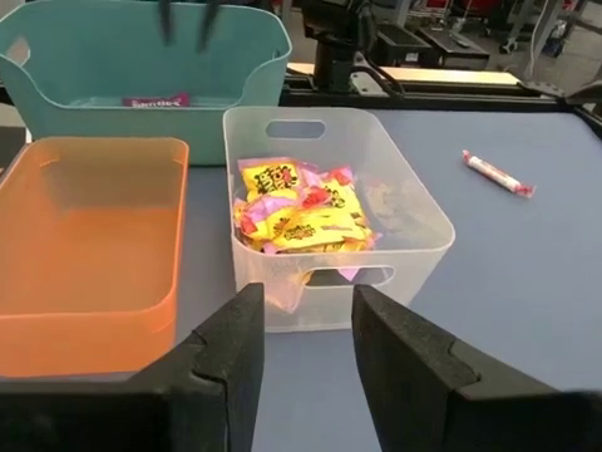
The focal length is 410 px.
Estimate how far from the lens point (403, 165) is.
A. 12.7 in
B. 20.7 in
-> A.
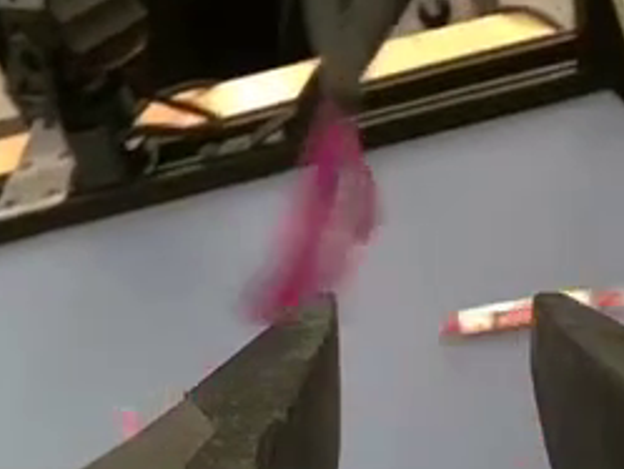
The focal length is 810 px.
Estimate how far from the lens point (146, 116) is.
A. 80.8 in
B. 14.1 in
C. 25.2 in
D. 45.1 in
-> C.
